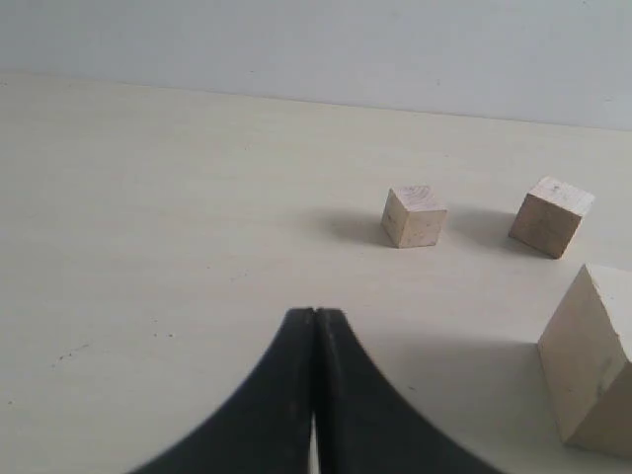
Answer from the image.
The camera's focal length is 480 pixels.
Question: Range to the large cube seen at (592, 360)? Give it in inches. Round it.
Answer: 11 in.

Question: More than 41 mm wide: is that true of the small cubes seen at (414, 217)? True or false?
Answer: True.

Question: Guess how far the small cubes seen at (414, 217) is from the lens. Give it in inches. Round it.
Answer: 16 in.

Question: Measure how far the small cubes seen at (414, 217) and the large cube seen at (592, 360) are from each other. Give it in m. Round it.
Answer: 0.17 m.

